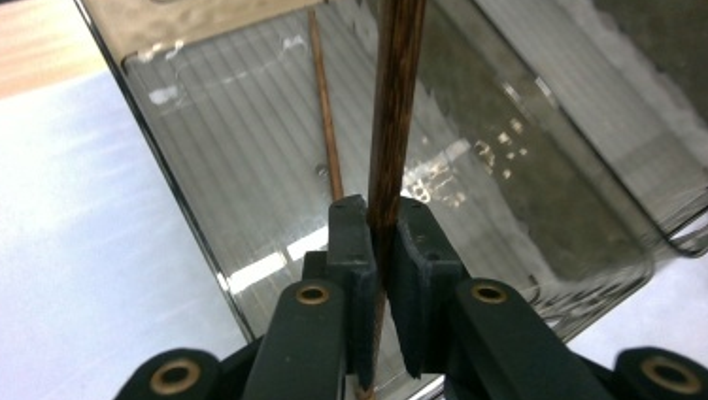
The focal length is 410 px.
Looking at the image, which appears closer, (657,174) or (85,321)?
(85,321)

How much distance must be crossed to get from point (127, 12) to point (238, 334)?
19.4 centimetres

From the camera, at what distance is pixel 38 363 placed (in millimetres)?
185

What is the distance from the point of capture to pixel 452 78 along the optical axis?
0.233 m

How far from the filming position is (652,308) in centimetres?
24.7

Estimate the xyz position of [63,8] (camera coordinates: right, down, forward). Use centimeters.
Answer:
(-20.0, -13.2, 27.4)

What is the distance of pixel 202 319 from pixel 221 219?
0.176 ft

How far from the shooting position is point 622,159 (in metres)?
0.283

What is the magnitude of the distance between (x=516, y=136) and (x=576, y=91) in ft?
0.412

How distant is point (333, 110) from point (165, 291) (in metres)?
0.144

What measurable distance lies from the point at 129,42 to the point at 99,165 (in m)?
0.081

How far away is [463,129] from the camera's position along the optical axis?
0.248 meters

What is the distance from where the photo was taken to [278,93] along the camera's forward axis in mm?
259

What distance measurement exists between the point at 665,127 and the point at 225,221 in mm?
312

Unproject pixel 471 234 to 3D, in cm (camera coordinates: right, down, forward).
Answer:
(6.9, 2.1, 24.4)

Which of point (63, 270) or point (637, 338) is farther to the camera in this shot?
point (637, 338)

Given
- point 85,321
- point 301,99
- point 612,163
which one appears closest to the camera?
point 85,321

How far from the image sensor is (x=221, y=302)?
0.682 ft

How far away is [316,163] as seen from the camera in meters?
0.245

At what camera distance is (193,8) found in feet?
0.830

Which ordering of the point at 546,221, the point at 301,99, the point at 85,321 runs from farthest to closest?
1. the point at 301,99
2. the point at 546,221
3. the point at 85,321

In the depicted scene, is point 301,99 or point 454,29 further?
point 301,99

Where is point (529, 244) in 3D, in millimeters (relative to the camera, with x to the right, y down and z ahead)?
(105, 27, 248)
